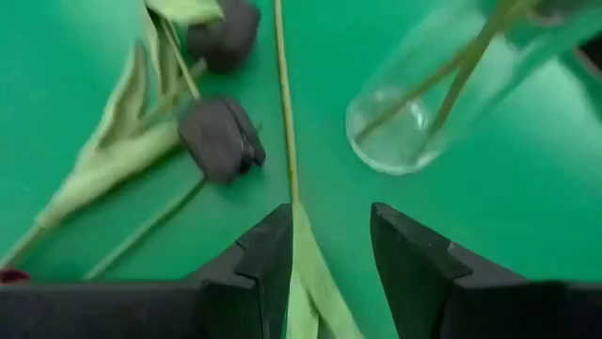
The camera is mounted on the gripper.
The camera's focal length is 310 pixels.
(1) What's the camera's distance to point <508, 266> in inches? Number only.
Solution: 7.0
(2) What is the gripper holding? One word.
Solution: Nothing
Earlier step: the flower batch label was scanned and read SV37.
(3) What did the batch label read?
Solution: The batch label read SV37.
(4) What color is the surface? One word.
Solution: Green
(5) I'm wondering how far point <206, 163> is from the thin green stem at <285, 112>. Use inches. Number only.
Solution: 2.5
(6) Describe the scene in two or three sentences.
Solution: Dark-headed flowers with pale green stems and leaves lie on a green surface. A clear glass container with stems in it is at the upper right. Two black gripper fingers reach in from the bottom of the view.
